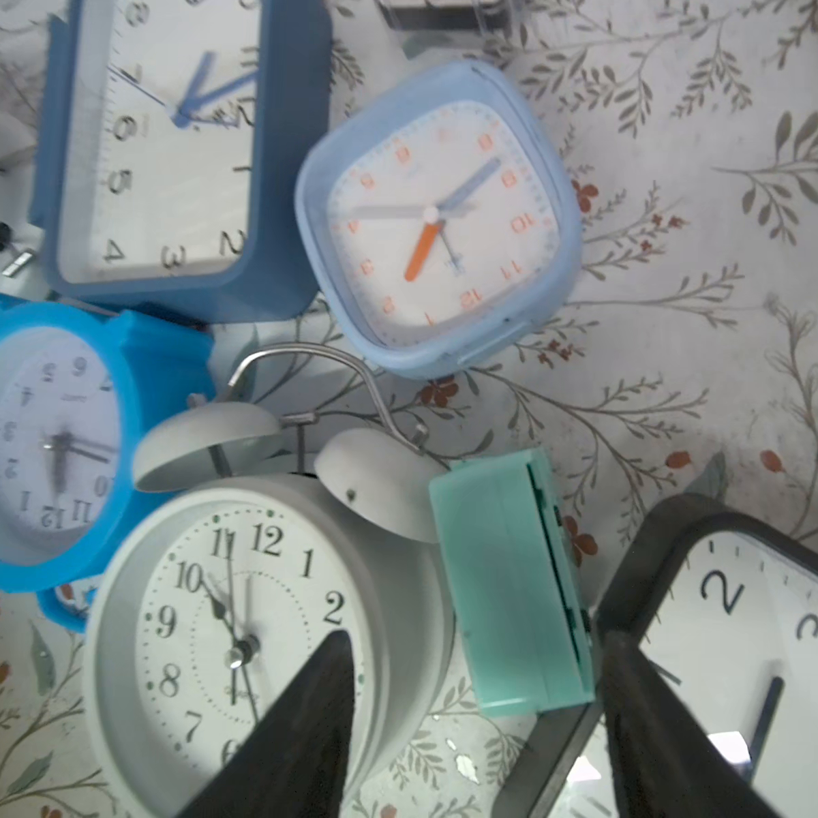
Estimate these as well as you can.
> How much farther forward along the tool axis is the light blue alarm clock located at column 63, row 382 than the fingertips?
0.110m
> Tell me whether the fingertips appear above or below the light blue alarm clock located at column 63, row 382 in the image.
below
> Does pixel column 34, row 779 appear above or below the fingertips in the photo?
below
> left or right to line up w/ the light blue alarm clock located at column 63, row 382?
left
